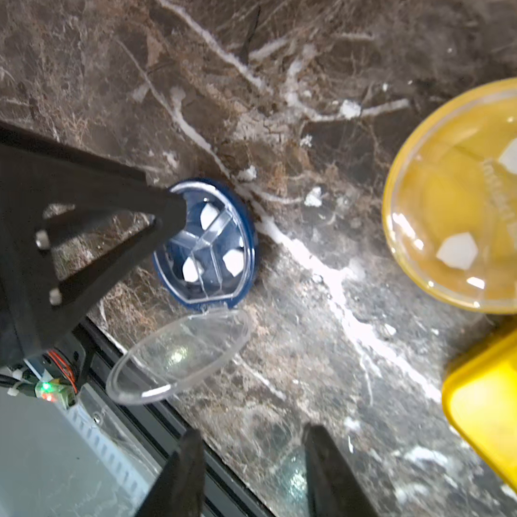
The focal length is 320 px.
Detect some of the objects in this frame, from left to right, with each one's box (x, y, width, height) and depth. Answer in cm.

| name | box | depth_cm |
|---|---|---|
| blue round pill box | [153, 178, 105, 134] | 19.2 |
| white pill | [182, 256, 22, 27] | 19.7 |
| white pill | [200, 203, 19, 27] | 18.2 |
| white pill | [222, 248, 23, 29] | 18.5 |
| white pill | [436, 232, 42, 39] | 12.9 |

